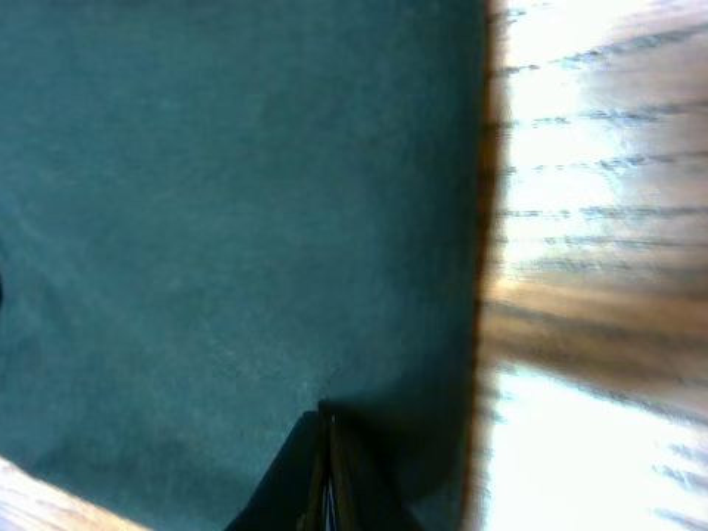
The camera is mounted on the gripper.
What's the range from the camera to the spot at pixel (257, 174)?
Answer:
11.7 centimetres
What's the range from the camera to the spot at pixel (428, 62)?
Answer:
9.0 centimetres
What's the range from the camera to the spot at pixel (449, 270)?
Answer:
10.2 centimetres
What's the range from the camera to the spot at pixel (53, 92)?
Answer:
14.8 centimetres
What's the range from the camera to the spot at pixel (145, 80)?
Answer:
12.6 centimetres
